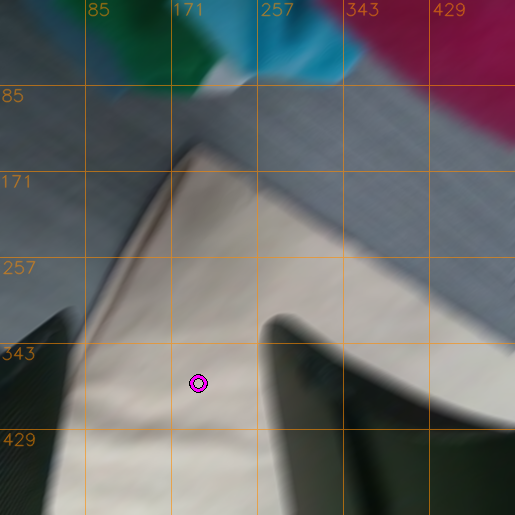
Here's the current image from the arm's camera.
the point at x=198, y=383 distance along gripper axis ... 1.3 cm.
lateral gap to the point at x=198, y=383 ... 0.9 cm right.
